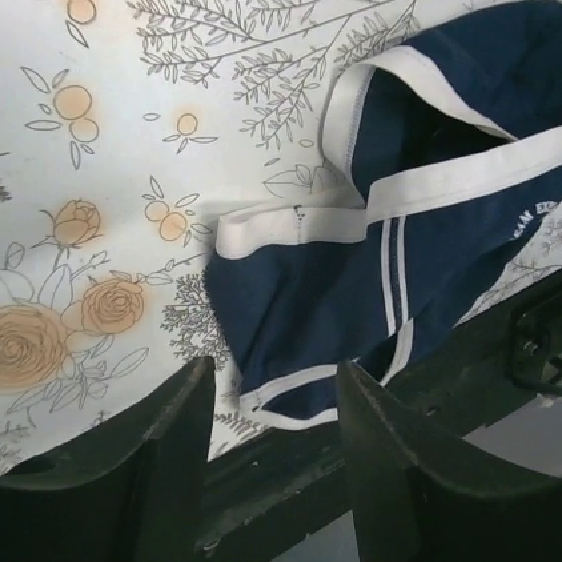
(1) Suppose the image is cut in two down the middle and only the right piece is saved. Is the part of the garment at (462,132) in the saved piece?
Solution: Yes.
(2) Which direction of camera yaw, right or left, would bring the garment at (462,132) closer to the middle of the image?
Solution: Right.
